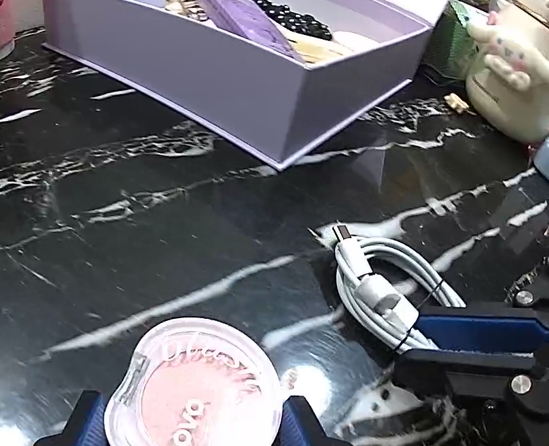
What depth would a depth sensor at the camera report for the tabletop seen at column 71, row 216? Measure in cm. Number only.

16.1

Of the point at column 86, row 311 and the point at column 70, row 109, which sits deeper in the scene?

point at column 70, row 109

Which one is deeper in the image, the point at column 56, row 230 or the point at column 245, row 180?

point at column 245, row 180

Guess how far the point at column 402, row 134 is from the lens. Measure in cm. Number only.

27.9

How far does the camera sit from the point at column 490, row 176? Measure in cm. Number only.

28.1

Work out how far the point at column 501, row 93 is from the camera's viewpoint. Measure in cm. Number only.

31.6

